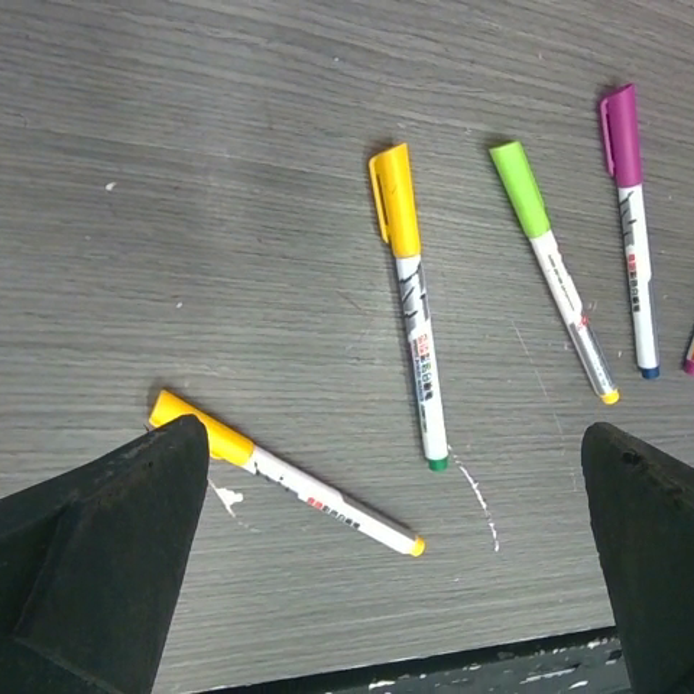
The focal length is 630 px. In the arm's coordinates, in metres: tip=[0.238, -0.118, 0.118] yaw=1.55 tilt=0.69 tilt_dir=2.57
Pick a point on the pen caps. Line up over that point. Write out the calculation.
Pen caps: at (395, 200)
Going straight down, the gripper lands at: (286, 323)
Offset right in the image ≈ 0.040 m
Offset up in the image ≈ 0.046 m
Image right, in the arm's axes = (cos(yaw), sin(yaw)) = (cos(1.55), sin(1.55)) = (0.021, 1.000)
Image up, in the arm's axes = (-sin(yaw), cos(yaw)) = (-1.000, 0.021)
Move = offset right × image right + offset up × image up = 0.040 × (0.021, 1.000) + 0.046 × (-1.000, 0.021) = (-0.045, 0.041) m
Goal = tip + move = (0.238, -0.118) + (-0.045, 0.041) = (0.193, -0.077) m
Length of the move = √((-0.045)² + 0.041²) = 0.061 m
Already lined up (within 0.02 m)? 0.061 ≥ 0.02, so no
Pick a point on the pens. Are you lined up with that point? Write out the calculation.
Pens: at (422, 362)
Going straight down, the gripper lands at: (286, 323)
Offset right in the image ≈ 0.053 m
Offset up in the image ≈ -0.020 m
Image right, in the arm's axes = (cos(yaw), sin(yaw)) = (cos(1.55), sin(1.55)) = (0.021, 1.000)
Image up, in the arm's axes = (-sin(yaw), cos(yaw)) = (-1.000, 0.021)
Move = offset right × image right + offset up × image up = 0.053 × (0.021, 1.000) + (-0.020) × (-1.000, 0.021) = (0.021, 0.053) m
Goal = tip + move = (0.238, -0.118) + (0.021, 0.053) = (0.259, -0.065) m
Length of the move = √(0.021² + 0.053²) = 0.057 m
Lined up (within 0.02 m)? 0.057 ≥ 0.02, so no
